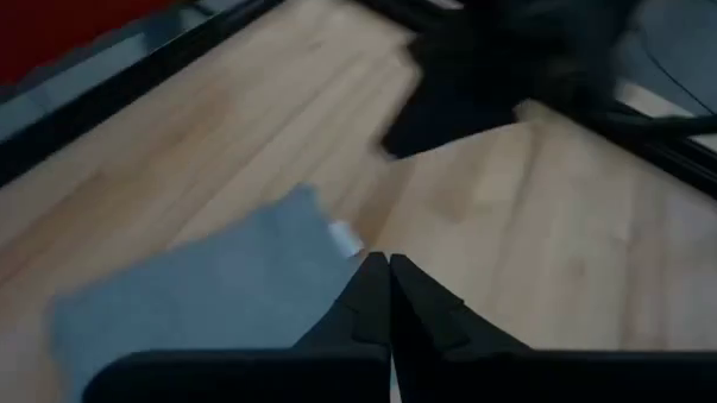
Prompt: distance from camera to the spot at pixel <466, 84>?
1. 128 mm
2. 388 mm
3. 223 mm
Response: 3.

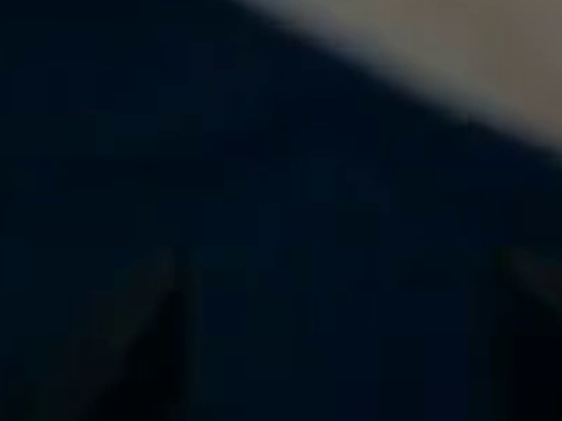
Prompt: distance from camera to the spot at pixel <289, 250>?
1. 826 mm
2. 203 mm
3. 100 mm
4. 409 mm
Response: 2.

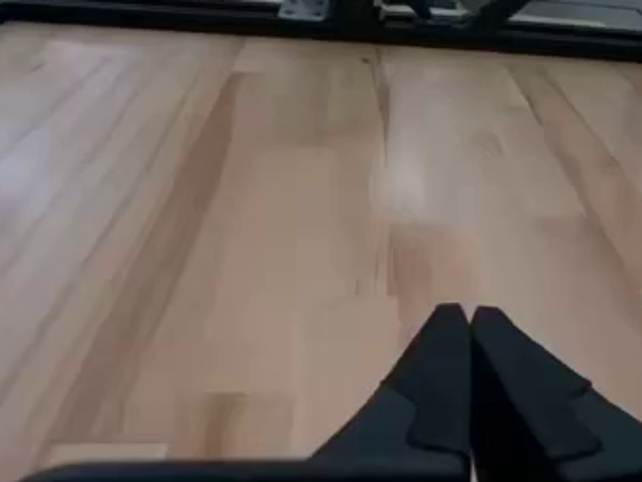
Prompt: distance from camera to the spot at pixel <535, 403>?
1. 138 mm
2. 69 mm
Response: 2.

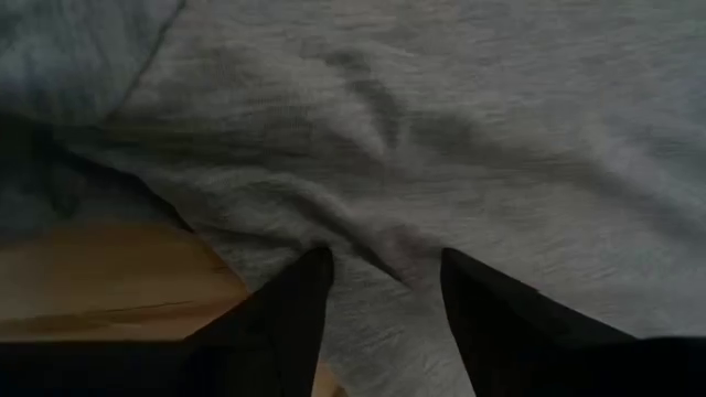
Prompt: distance from camera to the spot at pixel <205, 261>?
1. 178 mm
2. 94 mm
3. 50 mm
Response: 2.

